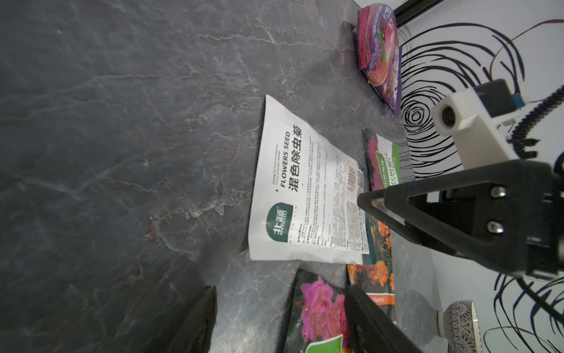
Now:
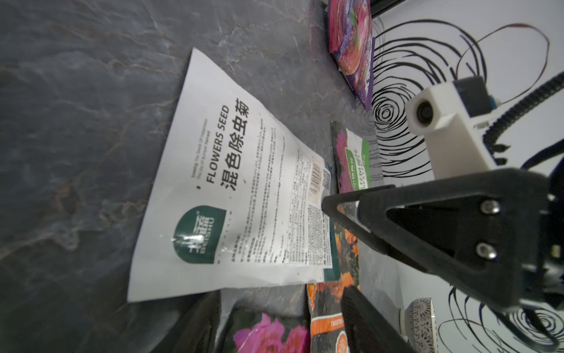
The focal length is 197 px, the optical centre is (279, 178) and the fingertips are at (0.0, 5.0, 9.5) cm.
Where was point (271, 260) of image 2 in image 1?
[322, 243]
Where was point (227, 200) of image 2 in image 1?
[293, 199]
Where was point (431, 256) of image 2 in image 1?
[446, 232]
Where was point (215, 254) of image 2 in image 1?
[288, 236]
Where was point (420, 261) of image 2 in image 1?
[437, 236]
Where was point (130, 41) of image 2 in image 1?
[238, 92]
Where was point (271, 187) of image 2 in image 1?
[319, 188]
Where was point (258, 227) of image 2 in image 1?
[312, 218]
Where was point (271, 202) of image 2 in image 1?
[320, 199]
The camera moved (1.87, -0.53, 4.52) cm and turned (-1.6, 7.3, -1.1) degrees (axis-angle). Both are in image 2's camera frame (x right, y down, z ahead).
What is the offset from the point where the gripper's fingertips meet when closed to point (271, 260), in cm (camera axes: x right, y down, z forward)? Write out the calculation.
In image 1: (322, 243)
Lens distortion: small
With the camera's turn undone = (322, 243) rotated by (1.6, -7.3, 1.1) degrees = (295, 236)
Shift in x = 295 − 271 = 24 px
Pixels from centre = 295 − 279 = 16 px
Depth = (focal length × move right − pixels from centre × move ahead) / shift = (197 × 1.87 − 16 × 4.52) / 24 = (368.39 − 72.32) / 24 = 296.07 / 24 = 12.3 cm
Right of the camera ≈ -0.5 cm
Down from the camera ≈ 4.8 cm
Offset = (right, down, depth) − fingertips = (-0.5, 4.8, 12.3) − (0.0, 5.0, 9.5) = (-0.5, -0.2, 2.8) cm
Would closing now pinch that exact spot? no
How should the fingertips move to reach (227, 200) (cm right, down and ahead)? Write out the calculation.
In image 1: (293, 199)
Lens distortion: small
With the camera's turn undone = (293, 199) rotated by (1.6, -7.3, 1.1) degrees = (268, 193)
Shift in x = 268 − 227 = 41 px
Pixels from centre = 268 − 279 = -11 px
Depth = (focal length × move right − pixels from centre × move ahead) / shift = (197 × 1.87 − (-11) × 4.52) / 41 = (368.39 − (-49.72)) / 41 = 418.11 / 41 = 10.2 cm
Right of the camera = (x − centre x) × depth / focal length = (227 − 279) × 10.2 / 197 = -2.7 cm
Down from the camera = (y − centre y) × depth / focal length = (200 − 178) × 10.2 / 197 = 1.1 cm
Offset = (right, down, depth) − fingertips = (-2.7, 1.1, 10.2) − (0.0, 5.0, 9.5) = (-2.7, -3.9, 0.7) cm
Would closing now pinch that exact spot? no
